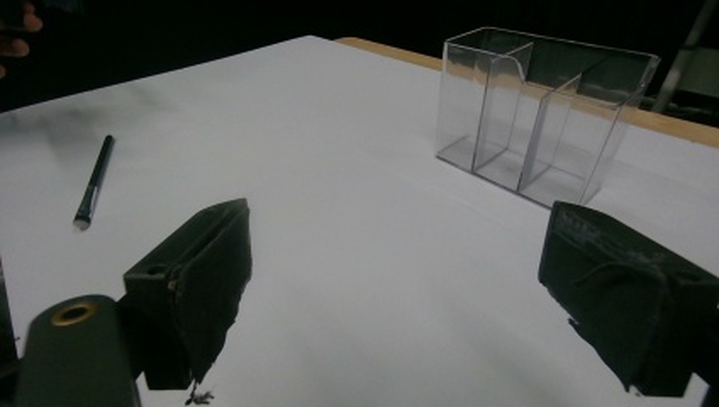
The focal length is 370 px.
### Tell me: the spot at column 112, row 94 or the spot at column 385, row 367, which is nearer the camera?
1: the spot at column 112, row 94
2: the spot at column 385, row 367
2

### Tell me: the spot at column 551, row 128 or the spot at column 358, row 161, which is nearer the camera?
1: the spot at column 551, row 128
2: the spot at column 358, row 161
1

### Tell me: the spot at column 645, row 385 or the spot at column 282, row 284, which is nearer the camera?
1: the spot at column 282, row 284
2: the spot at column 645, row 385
2

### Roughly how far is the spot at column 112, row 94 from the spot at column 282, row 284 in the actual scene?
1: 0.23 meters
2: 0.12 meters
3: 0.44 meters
3

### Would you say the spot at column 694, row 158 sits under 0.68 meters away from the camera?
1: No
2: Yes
2

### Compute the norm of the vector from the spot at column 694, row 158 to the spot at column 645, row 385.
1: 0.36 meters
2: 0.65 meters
1

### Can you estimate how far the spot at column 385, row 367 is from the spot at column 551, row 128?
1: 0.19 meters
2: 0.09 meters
1

